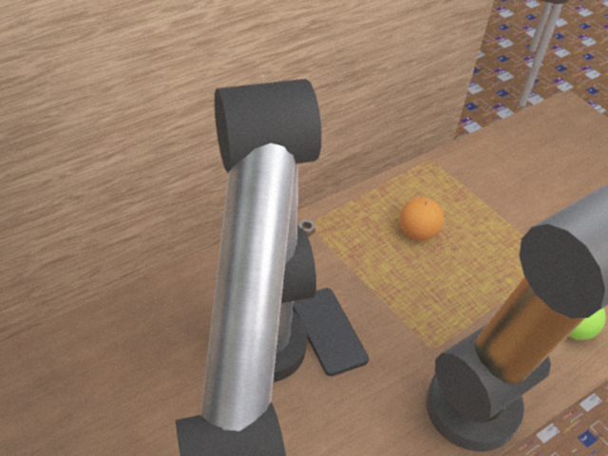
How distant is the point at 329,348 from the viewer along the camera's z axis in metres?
1.086

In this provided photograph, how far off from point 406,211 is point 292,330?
29.6 cm

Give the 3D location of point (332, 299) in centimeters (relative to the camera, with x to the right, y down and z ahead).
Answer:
(4.5, 11.1, 114.5)

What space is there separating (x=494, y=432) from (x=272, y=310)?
0.404 metres

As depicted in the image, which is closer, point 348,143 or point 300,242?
point 300,242

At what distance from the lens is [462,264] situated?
4.007 ft

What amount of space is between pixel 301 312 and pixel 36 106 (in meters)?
0.524

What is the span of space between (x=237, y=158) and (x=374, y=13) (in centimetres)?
79.5

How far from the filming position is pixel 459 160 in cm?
139.3

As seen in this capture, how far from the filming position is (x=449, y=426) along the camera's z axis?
987 millimetres

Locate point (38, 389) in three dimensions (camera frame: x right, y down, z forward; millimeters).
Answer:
(-366, 224, 1018)

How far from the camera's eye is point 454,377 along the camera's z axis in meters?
0.943

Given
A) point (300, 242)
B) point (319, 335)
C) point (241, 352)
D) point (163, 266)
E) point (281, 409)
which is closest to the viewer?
point (241, 352)

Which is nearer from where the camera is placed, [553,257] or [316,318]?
[553,257]

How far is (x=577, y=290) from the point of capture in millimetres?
696

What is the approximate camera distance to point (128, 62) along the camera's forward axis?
1.200m

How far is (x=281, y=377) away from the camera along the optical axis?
104.4 cm
